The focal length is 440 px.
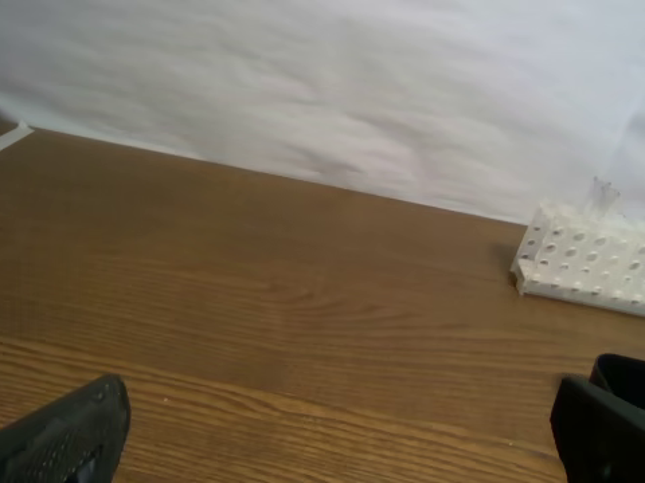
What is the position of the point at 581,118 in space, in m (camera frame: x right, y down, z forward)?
(0.333, -0.158, 0.546)

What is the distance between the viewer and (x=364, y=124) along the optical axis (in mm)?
591

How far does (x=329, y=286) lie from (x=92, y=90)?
0.469m

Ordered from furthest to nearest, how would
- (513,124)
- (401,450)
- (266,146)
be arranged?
1. (266,146)
2. (513,124)
3. (401,450)

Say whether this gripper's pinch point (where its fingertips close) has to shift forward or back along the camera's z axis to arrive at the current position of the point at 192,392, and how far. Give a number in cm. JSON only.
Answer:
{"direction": "forward", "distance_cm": 20.7}

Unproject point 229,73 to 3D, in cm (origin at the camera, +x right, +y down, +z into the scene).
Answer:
(-12.4, -22.5, 58.4)

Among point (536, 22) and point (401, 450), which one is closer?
point (401, 450)

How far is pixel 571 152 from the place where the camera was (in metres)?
0.568

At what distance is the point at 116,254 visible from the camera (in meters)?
0.429

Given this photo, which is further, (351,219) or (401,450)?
(351,219)

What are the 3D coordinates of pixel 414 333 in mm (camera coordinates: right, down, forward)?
(83, 83, 388)

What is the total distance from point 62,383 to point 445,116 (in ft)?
1.663

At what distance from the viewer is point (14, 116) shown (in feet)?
2.198

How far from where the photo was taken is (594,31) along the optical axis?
499 millimetres

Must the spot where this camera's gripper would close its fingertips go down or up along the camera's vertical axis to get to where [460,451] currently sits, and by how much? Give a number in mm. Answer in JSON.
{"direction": "down", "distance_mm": 106}

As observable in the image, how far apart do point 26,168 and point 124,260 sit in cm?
25.4

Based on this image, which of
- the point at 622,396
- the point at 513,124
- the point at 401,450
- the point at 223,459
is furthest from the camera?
the point at 513,124

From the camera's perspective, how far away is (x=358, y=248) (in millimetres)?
503

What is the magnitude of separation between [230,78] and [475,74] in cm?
31.8

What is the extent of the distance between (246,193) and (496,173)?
34.4 cm

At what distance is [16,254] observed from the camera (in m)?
0.409

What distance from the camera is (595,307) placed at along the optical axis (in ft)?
1.518

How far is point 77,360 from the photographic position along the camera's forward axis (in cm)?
31.4

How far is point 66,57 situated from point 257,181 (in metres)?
0.314

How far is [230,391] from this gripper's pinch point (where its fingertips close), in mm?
234

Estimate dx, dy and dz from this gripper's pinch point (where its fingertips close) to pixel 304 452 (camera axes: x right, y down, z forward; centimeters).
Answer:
(-1.5, 9.8, 17.9)

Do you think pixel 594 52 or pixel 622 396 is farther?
pixel 594 52
